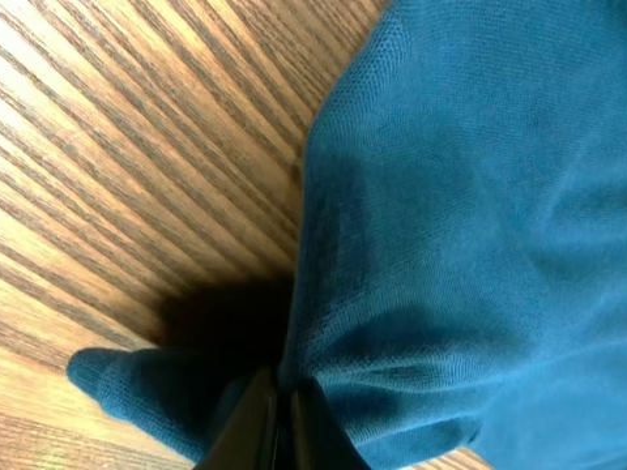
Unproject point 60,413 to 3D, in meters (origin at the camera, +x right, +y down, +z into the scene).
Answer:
(-0.093, 0.066, 0.150)

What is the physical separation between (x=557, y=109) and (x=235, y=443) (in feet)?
0.47

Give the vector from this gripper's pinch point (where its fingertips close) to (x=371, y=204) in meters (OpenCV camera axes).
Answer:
(0.025, -0.044, 0.041)

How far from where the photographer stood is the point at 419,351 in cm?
16.0

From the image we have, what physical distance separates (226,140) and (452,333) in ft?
0.37

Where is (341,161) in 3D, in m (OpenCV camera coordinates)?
(0.008, -0.022, 0.128)

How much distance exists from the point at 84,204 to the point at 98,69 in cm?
3.7

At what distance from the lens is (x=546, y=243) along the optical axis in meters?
0.17

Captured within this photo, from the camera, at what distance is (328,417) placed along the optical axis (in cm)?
6.9

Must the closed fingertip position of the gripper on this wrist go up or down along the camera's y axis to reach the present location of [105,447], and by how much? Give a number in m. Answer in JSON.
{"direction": "down", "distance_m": 0.053}

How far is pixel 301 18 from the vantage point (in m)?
0.11

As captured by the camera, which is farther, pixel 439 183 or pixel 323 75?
pixel 439 183

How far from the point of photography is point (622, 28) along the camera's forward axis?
134mm

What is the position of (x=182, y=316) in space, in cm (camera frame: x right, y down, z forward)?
(-4.6, 2.9, 14.6)

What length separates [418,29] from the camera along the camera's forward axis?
117mm

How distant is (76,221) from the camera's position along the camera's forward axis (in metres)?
0.12

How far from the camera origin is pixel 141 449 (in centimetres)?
17.6

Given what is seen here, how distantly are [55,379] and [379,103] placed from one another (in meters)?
0.14

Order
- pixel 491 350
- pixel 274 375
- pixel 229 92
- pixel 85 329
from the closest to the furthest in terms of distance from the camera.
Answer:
pixel 274 375 → pixel 229 92 → pixel 85 329 → pixel 491 350

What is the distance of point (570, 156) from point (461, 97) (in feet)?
0.17

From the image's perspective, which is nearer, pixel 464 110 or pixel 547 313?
pixel 464 110

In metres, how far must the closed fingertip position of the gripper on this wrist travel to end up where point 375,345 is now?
0.06

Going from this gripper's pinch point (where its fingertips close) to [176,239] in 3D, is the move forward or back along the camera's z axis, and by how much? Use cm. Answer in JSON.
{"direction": "forward", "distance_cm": 3.5}

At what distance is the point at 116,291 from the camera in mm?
131

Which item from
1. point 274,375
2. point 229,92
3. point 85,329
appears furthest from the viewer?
point 85,329

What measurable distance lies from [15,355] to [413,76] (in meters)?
0.15
